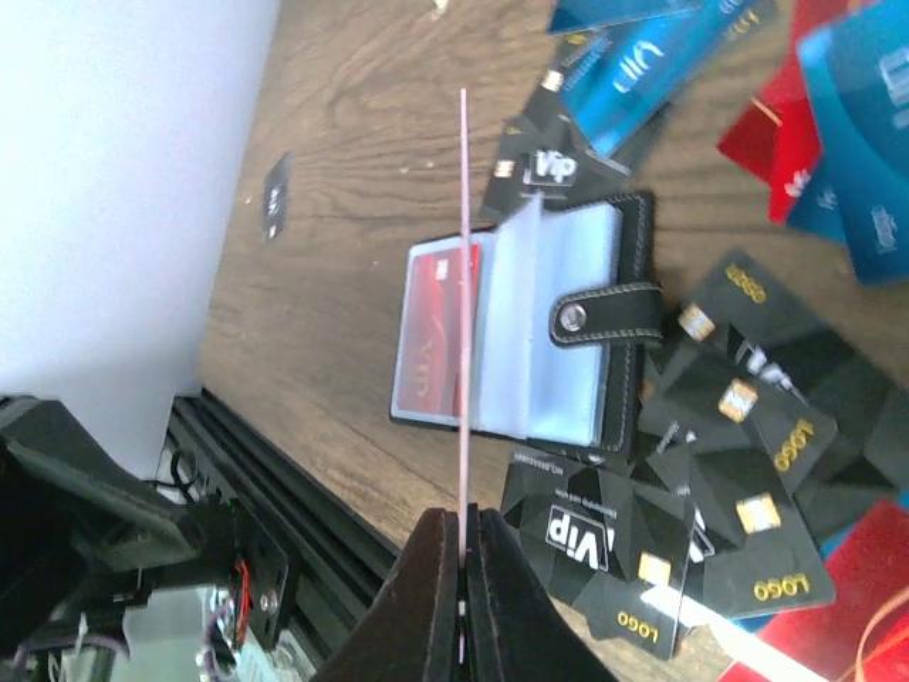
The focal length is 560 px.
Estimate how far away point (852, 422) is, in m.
0.153
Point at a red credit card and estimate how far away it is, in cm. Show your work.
Location: (431, 341)
Edge pixels: (428, 412), (430, 253)
Size in pixels = √((430 - 428)² + (412 - 253)²) = 159 px
Actual size ≈ 8.5 cm
Distance from the camera = focal length × actual size / size in pixels = 560 × 8.5 / 159 = 29.9 cm
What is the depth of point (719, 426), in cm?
17.9
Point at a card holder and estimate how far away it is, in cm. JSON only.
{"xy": [565, 318], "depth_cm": 20.6}
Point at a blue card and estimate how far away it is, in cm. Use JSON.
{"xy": [854, 60], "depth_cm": 16.6}
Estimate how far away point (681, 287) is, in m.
0.199
